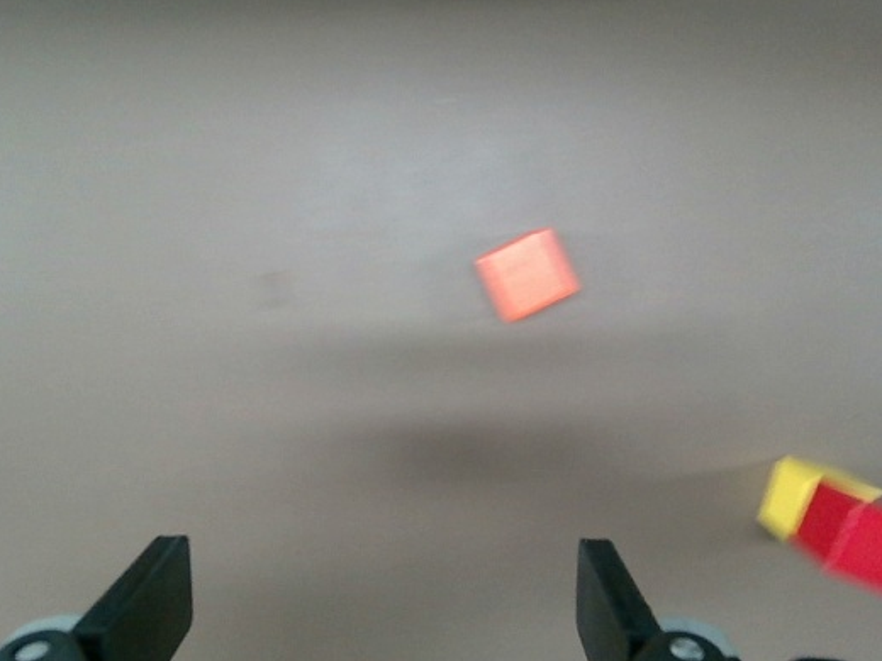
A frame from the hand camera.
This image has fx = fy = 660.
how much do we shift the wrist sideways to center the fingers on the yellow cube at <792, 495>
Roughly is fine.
Close to 0.28 m right.
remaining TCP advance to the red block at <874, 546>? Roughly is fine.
Roughly 0.24 m.
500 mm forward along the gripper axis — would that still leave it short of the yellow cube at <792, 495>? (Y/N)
N
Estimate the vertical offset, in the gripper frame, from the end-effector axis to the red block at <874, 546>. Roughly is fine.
Go 0.11 m down.
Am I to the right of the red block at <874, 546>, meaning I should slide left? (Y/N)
N
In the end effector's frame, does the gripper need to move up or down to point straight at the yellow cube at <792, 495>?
It's down in the gripper's frame.
